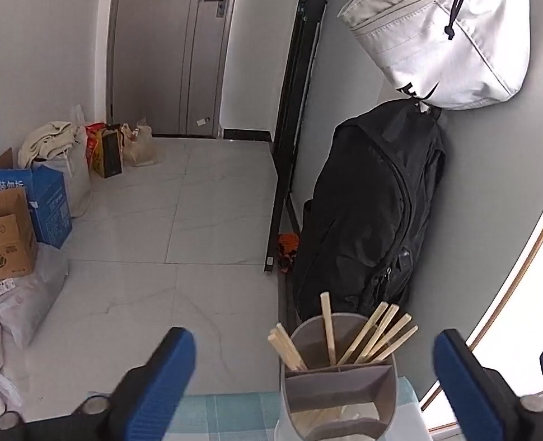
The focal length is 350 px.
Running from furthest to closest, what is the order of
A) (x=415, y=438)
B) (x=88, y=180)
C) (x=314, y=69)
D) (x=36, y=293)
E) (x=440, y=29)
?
(x=88, y=180)
(x=314, y=69)
(x=36, y=293)
(x=415, y=438)
(x=440, y=29)

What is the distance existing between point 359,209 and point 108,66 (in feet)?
7.517

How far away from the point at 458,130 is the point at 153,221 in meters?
1.287

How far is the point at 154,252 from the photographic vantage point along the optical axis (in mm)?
1278

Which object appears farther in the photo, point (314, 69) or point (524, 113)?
point (314, 69)

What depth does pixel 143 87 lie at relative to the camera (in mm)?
2202

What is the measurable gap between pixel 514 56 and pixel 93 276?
128.8 cm

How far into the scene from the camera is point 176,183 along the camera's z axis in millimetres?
1773

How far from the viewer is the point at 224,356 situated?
92.1 centimetres

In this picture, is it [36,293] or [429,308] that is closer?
[429,308]

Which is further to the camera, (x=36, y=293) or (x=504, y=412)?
(x=36, y=293)

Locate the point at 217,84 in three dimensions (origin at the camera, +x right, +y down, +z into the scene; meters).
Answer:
(-0.392, -0.948, 2.259)

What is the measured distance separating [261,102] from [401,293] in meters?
2.063

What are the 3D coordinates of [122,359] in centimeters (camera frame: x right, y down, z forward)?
(-43.3, 38.1, 85.6)

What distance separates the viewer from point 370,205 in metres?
0.469

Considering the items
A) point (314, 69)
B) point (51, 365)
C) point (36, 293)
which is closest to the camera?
point (51, 365)

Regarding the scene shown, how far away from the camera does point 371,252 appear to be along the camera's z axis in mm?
487

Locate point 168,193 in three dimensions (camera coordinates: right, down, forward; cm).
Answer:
(-51.9, -13.9, 167.4)

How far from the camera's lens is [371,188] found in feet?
1.533

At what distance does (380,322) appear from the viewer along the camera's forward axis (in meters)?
0.302

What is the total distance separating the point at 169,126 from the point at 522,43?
2.398 m

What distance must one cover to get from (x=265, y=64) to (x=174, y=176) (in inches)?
40.14

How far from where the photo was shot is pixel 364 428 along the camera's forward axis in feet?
0.907
